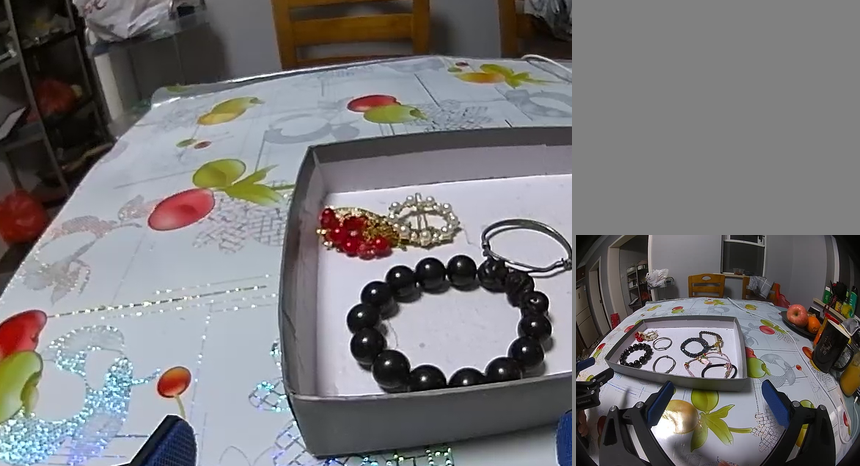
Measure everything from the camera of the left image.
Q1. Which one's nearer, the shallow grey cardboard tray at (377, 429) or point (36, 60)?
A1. I'd say the shallow grey cardboard tray at (377, 429).

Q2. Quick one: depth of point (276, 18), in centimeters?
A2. Estimated at 113.0 centimeters.

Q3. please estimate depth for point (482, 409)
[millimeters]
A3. Looks like 121 millimeters.

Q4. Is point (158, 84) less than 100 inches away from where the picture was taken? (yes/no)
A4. yes

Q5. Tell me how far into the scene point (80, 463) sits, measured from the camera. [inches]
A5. Looks like 6.4 inches.

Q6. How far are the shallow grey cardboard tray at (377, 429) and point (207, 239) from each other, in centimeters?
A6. roughly 18.1 centimeters

